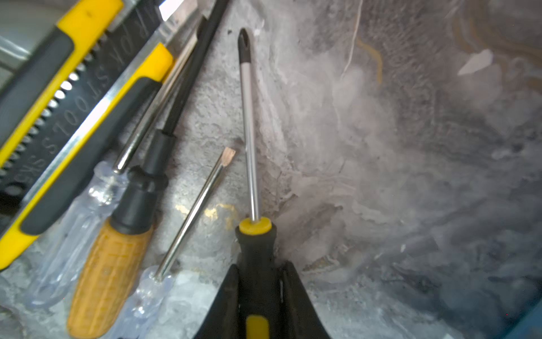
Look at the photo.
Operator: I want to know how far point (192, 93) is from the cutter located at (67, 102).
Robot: About 44mm
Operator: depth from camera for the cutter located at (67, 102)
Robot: About 69mm
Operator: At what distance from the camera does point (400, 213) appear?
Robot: About 89mm
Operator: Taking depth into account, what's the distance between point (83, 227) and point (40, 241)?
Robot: About 45mm
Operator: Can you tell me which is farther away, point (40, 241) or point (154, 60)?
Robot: Point (40, 241)
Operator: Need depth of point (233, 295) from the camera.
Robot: About 72mm
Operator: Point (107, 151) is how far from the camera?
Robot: About 83mm
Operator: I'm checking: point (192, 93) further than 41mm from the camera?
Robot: Yes
